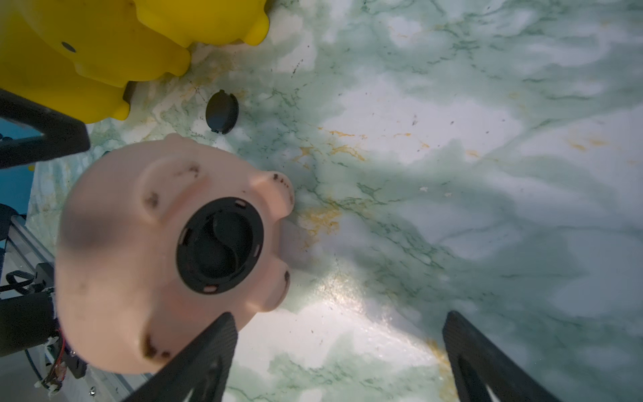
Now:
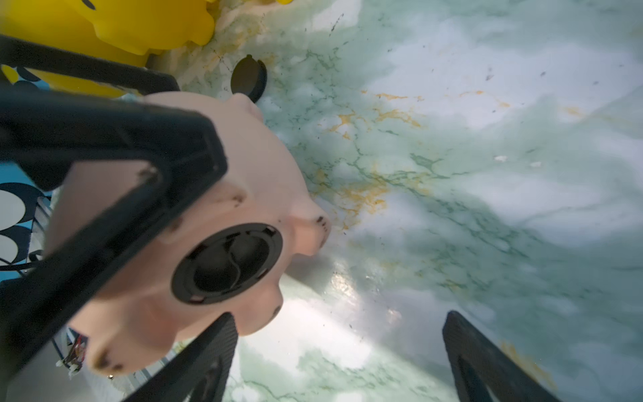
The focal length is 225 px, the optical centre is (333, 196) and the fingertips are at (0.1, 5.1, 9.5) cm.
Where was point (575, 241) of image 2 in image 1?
[476, 255]
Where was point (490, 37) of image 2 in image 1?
[415, 90]
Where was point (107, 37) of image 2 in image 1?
[88, 73]
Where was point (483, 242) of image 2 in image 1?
[411, 257]
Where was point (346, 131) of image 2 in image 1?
[306, 162]
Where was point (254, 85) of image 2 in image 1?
[226, 116]
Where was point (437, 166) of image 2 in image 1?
[378, 194]
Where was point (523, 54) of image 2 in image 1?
[439, 106]
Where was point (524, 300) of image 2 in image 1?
[442, 303]
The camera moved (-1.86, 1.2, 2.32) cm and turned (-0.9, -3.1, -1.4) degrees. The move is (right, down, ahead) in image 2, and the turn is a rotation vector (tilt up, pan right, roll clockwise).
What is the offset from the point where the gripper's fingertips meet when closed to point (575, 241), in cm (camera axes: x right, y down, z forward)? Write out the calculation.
In image 1: (476, 255)
Lens distortion: small
With the camera's turn undone = (476, 255) rotated by (0.9, 3.1, 1.4) degrees = (492, 257)
Parallax in x = 492 − 575 = -83 px
Pixels from centre = 492 − 333 = 159 px
Depth = (focal length × move right − pixels from centre × move ahead) ÷ parallax = (225 × (-1.86) − 159 × 2.32) ÷ (-83) = (-418.5 − 368.88) ÷ (-83) = -787.38 ÷ (-83) = 9.5 cm
Right of the camera = (x − centre x) × depth ÷ focal length = (575 − 333) × 9.5 ÷ 225 = 10.2 cm
Down from the camera = (y − centre y) × depth ÷ focal length = (241 − 196) × 9.5 ÷ 225 = 1.9 cm
From the fingertips = (right, down, depth) − fingertips = (10.2, 1.9, 9.5) − (0.1, 5.1, 9.5) = (10.1, -3.2, 0.0) cm
Would the fingertips close on that exact spot? no
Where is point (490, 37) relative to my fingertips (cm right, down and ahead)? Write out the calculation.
In image 1: (415, 90)
Lens distortion: small
With the camera's turn undone = (415, 90) rotated by (0.9, 3.1, 1.4) degrees = (432, 86)
Parallax in x = 432 − 490 = -58 px
Pixels from centre = 432 − 333 = 99 px
Depth = (focal length × move right − pixels from centre × move ahead) ÷ parallax = (225 × (-1.86) − 99 × 2.32) ÷ (-58) = (-418.5 − 229.68) ÷ (-58) = -648.18 ÷ (-58) = 11.2 cm
Right of the camera ≈ 7.8 cm
Down from the camera ≈ -7.4 cm
From the fingertips = (right, down, depth) − fingertips = (7.8, -7.4, 11.2) − (0.1, 5.1, 9.5) = (7.7, -12.5, 1.7) cm
Would the fingertips close on that exact spot? no
